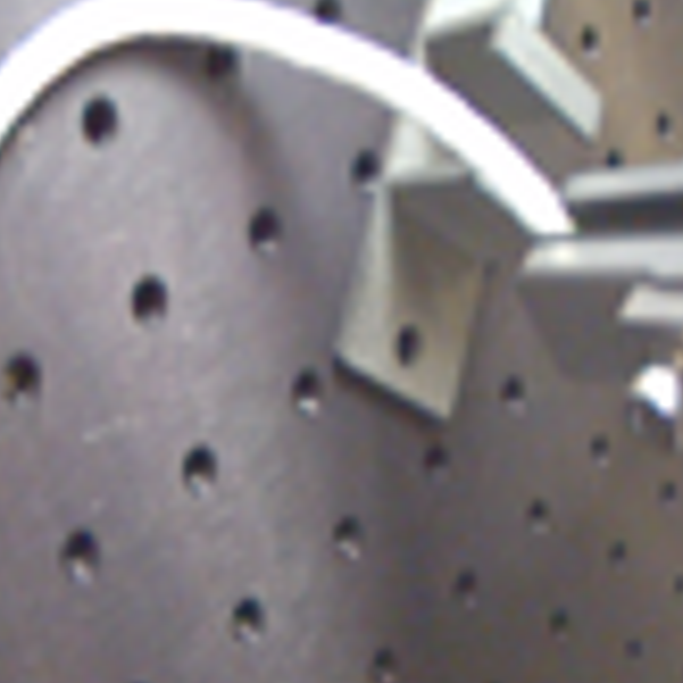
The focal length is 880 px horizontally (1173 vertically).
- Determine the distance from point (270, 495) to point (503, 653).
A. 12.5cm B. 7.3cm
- B.
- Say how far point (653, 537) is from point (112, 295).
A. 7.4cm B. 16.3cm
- B.
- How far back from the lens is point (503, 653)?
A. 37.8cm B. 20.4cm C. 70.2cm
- B.
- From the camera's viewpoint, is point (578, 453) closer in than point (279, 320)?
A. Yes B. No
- B.
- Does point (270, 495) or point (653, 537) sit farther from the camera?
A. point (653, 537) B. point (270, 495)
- A.
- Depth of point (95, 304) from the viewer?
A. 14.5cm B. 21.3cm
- A.
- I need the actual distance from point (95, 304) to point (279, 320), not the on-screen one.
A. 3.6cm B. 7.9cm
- A.
